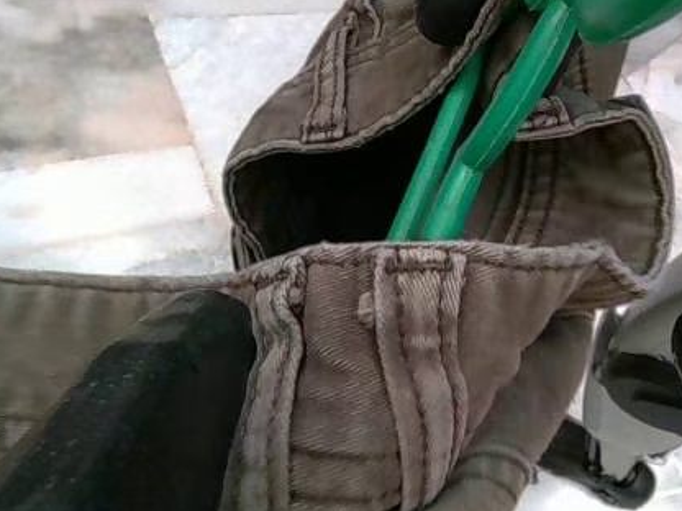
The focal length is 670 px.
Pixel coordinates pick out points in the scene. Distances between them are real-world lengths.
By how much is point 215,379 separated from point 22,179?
912 mm

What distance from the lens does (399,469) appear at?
98 mm

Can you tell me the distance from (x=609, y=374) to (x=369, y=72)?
34.2cm

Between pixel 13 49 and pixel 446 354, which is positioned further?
pixel 13 49

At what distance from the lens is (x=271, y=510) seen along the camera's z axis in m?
0.095

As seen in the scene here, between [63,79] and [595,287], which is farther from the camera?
[63,79]

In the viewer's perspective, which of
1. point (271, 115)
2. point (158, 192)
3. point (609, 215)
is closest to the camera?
point (609, 215)

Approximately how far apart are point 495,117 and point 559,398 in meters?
0.059

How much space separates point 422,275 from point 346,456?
0.094 ft

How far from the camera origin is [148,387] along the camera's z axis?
0.231 feet

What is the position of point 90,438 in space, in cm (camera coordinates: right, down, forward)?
(-2.3, 1.7, 6.3)

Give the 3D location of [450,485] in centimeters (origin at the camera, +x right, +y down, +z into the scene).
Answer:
(1.8, 3.7, 10.5)

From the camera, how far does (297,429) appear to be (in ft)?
0.320

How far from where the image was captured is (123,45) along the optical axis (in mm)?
987

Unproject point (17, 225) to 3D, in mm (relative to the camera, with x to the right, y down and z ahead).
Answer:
(-398, -36, 875)

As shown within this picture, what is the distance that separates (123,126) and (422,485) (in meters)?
0.909

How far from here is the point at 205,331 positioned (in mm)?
85

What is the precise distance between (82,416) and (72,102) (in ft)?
3.175

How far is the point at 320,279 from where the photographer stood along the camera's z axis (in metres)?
0.099

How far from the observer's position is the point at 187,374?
0.076 m

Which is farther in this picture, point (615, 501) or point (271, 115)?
point (615, 501)

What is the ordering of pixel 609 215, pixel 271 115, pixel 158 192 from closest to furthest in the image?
pixel 609 215, pixel 271 115, pixel 158 192

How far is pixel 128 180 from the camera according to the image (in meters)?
0.899
